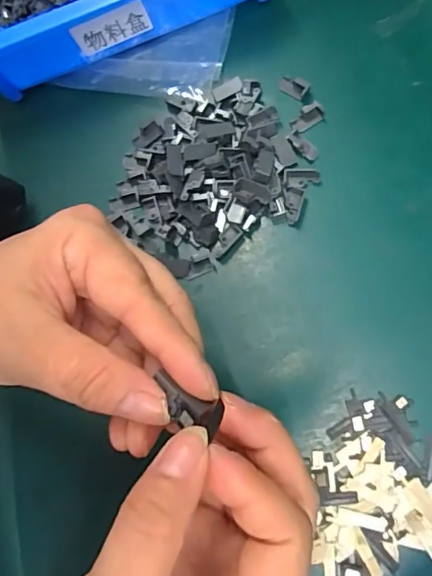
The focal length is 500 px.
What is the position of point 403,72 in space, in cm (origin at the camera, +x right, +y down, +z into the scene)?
(12.7, -14.6, 30.5)

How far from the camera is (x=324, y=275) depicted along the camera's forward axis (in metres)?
0.296

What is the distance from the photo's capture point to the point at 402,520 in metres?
0.270

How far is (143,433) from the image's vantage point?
192 millimetres

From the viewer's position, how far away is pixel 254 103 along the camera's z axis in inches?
12.21

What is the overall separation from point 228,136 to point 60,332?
7.14 inches

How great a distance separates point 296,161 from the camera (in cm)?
30.4

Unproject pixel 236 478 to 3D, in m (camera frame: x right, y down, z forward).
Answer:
(0.008, 0.054, 0.173)

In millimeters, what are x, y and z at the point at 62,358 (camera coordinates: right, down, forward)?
(-49, 19, 177)

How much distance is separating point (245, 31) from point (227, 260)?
16.8 cm

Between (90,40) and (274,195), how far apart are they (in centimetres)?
16.2

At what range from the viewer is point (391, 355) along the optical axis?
11.16 inches

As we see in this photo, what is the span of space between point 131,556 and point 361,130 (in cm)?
25.4

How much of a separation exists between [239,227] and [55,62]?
17.1cm

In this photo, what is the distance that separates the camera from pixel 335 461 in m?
0.279

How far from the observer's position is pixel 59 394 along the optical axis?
17.9cm

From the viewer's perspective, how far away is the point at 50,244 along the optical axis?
0.184m

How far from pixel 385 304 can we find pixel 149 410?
0.161m
